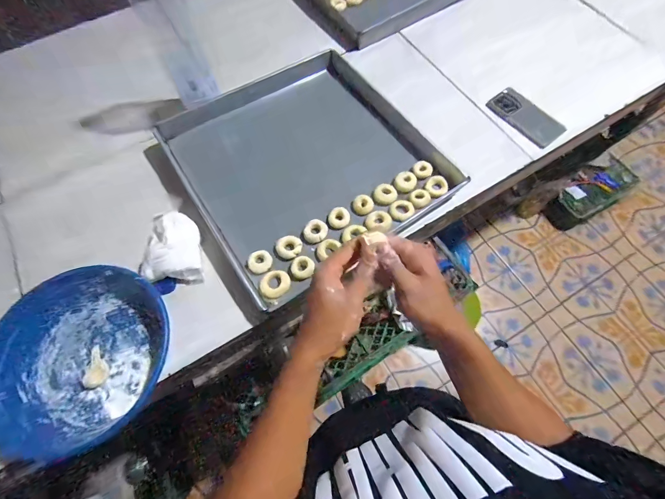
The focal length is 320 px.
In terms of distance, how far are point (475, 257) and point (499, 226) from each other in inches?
8.57

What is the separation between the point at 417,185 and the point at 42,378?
0.740m

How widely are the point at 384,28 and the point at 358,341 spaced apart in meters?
0.818

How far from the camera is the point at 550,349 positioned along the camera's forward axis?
4.761ft

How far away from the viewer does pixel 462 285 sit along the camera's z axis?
29.66 inches

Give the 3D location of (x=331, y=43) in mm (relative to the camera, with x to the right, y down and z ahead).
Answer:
(-3, -533, 828)

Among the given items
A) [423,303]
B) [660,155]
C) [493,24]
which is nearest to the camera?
[423,303]

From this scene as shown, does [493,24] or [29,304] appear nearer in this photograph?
[29,304]

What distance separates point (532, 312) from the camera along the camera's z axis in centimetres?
152.5

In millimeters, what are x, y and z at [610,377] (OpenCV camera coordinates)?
(1225, 565, 1408)

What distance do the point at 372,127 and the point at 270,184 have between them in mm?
283

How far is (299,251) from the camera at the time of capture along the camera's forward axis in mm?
598

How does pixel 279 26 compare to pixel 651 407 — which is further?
pixel 651 407

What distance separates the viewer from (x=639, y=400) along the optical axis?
1.384 m

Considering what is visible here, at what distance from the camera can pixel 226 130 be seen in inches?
30.30

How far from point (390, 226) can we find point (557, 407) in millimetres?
1310

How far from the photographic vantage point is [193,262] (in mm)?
577

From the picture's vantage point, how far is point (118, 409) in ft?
1.647

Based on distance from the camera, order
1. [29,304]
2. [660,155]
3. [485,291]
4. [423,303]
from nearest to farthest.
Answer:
[423,303] → [29,304] → [485,291] → [660,155]

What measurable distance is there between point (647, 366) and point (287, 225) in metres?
1.766

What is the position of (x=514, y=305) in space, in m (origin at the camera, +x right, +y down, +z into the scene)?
(0.871, 0.268, 1.532)

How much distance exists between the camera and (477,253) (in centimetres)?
159.1

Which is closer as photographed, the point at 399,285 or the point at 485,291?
the point at 399,285
